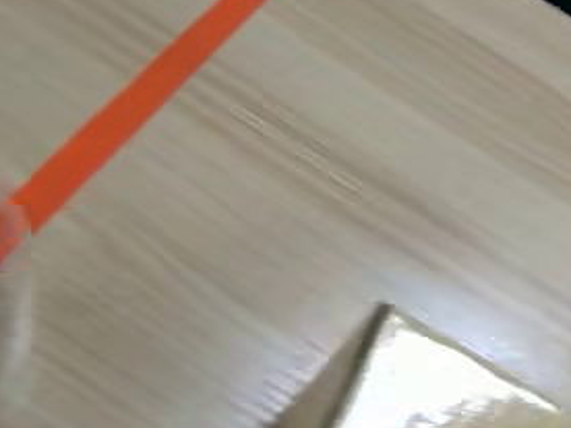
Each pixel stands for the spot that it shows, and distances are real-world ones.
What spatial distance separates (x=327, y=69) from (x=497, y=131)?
0.102m

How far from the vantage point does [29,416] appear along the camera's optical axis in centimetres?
32.2

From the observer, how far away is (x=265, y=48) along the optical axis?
437mm

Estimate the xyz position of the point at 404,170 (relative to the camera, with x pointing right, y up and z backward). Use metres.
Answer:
(0.062, 0.023, -0.419)

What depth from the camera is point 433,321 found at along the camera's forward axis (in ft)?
1.245

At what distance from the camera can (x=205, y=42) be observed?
42.8cm

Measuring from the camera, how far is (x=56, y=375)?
33.1cm

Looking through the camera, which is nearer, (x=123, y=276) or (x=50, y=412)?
(x=50, y=412)

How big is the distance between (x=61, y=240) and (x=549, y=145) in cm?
26.7

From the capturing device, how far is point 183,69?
1.366 ft

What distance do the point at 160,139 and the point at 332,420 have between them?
19.6 cm

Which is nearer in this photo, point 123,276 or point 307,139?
point 123,276

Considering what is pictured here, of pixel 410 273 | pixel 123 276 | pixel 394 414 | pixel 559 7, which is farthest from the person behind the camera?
pixel 559 7

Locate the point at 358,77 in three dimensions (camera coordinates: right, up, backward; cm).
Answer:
(4.1, 7.5, -44.3)

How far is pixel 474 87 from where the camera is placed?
460mm

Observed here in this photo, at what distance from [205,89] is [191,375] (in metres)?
0.146

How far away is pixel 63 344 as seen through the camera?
13.28 inches

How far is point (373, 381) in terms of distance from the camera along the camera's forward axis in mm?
243

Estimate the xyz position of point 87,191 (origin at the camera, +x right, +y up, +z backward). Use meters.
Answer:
(-0.086, 0.011, -0.371)

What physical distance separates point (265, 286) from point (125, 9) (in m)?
0.169

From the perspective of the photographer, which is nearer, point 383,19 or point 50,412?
point 50,412

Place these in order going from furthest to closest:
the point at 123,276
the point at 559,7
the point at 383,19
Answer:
the point at 559,7 > the point at 383,19 > the point at 123,276

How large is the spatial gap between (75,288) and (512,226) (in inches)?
8.46
